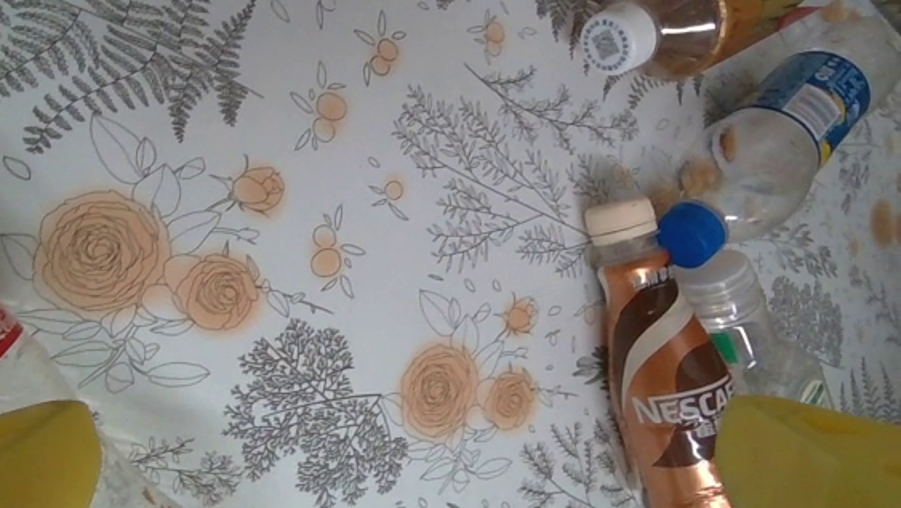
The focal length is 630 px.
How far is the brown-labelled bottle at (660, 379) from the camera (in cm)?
28.2
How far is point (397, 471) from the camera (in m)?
0.256
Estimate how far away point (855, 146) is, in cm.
48.3
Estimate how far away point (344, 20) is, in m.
0.253
